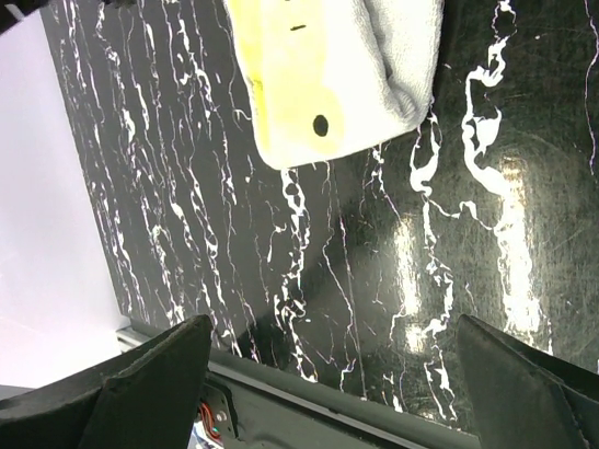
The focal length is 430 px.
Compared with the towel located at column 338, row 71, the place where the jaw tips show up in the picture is lower.
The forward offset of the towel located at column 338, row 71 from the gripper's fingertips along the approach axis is 18.2 centimeters.
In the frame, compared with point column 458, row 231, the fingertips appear lower.
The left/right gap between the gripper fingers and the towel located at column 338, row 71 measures 0.3 centimeters right.
